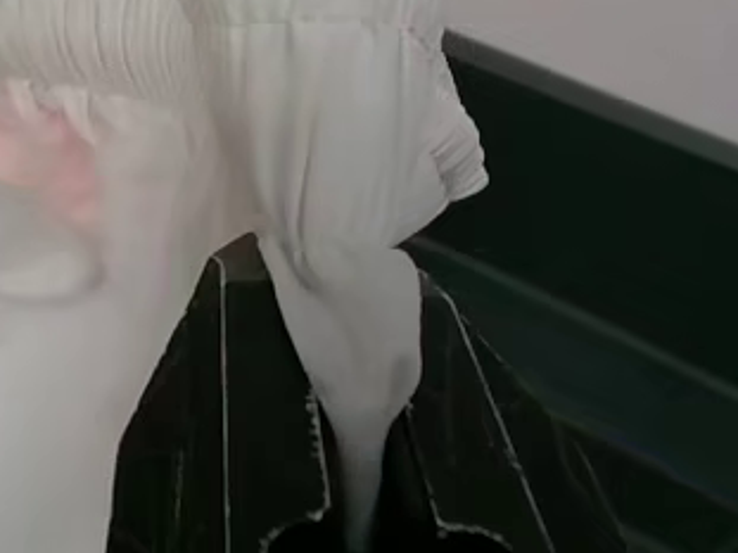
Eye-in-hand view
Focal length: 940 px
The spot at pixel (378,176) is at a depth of 7.1 centimeters.
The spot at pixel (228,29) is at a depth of 7.0 centimeters.
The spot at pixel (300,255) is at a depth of 7.1 centimeters.
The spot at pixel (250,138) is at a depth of 7.1 centimeters.
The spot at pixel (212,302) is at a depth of 7.1 centimeters.
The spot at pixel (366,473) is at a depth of 6.8 centimeters.
